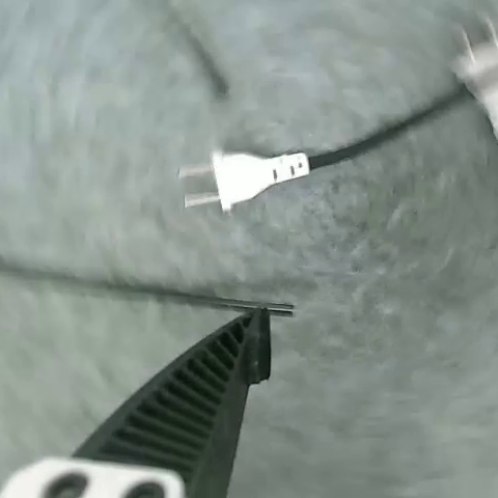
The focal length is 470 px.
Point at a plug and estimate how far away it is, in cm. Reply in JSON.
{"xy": [244, 175], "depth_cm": 20.3}
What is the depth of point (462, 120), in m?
0.208
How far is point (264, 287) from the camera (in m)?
0.205
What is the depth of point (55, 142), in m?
0.198
